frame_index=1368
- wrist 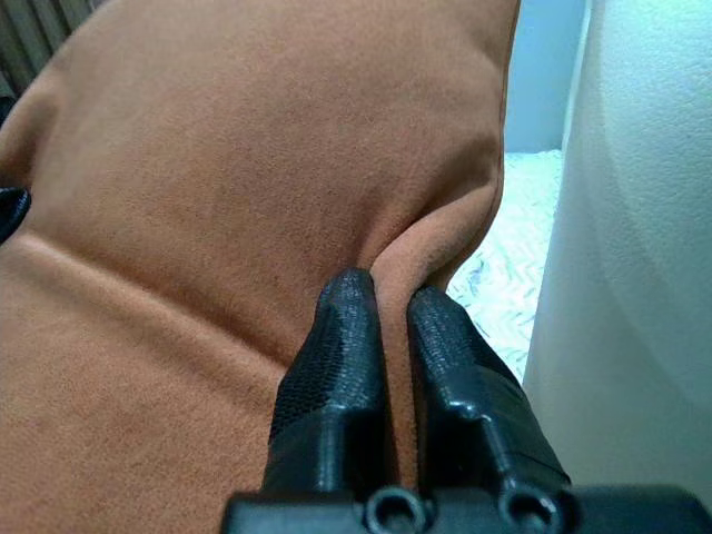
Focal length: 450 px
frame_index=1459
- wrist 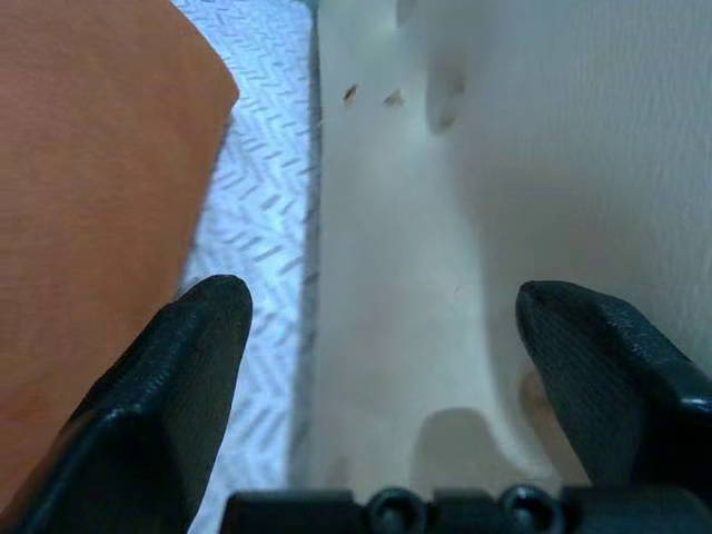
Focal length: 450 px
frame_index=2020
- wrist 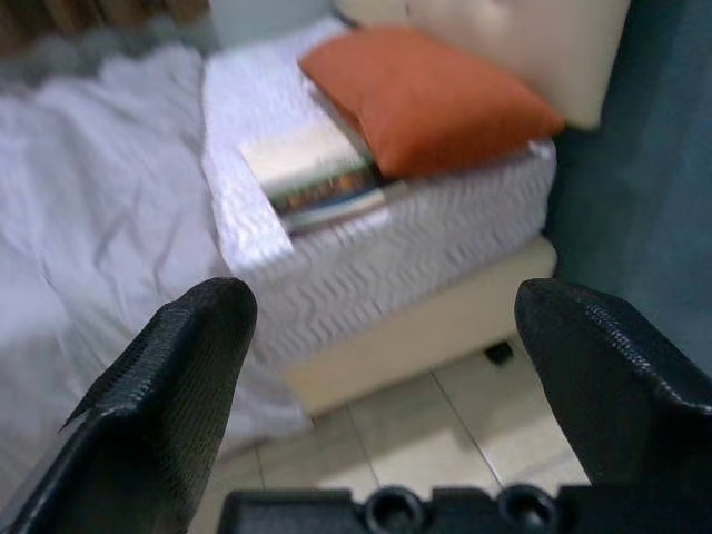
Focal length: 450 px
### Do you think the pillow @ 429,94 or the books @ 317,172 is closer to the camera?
The pillow is in front.

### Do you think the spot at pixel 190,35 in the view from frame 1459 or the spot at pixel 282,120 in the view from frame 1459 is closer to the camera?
The spot at pixel 190,35 in the view from frame 1459 is closer.

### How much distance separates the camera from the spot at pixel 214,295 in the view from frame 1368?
Somewhere near 106 millimeters.

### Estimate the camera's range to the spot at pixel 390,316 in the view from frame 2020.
That's 684 millimeters.

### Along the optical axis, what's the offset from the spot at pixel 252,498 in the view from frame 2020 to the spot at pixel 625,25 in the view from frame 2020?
About 532 millimeters further away.

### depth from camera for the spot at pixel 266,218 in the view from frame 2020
Roughly 605 millimeters.

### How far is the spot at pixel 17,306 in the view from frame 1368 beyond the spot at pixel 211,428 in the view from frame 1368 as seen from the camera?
Just about 30 millimeters.

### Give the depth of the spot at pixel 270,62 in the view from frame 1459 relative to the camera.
Roughly 542 millimeters from the viewpoint.

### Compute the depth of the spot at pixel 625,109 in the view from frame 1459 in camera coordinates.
That's 115 millimeters.

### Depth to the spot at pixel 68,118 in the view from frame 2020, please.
About 939 millimeters.

